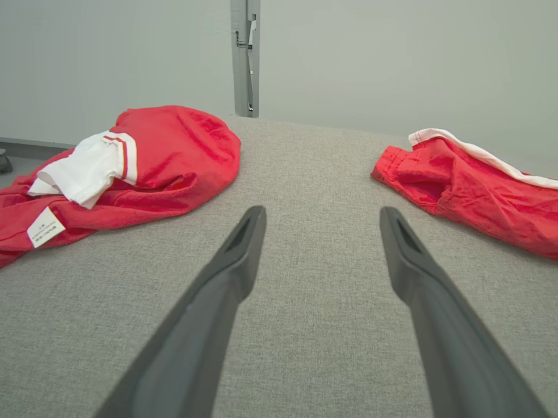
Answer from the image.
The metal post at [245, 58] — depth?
Its depth is about 0.688 m.
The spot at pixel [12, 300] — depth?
Its depth is about 0.228 m.
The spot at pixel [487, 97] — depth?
Its depth is about 0.650 m.
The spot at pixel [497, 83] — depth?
Its depth is about 0.627 m.
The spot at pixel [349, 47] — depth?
Its depth is about 0.639 m.
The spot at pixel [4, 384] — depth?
Its depth is about 0.194 m.
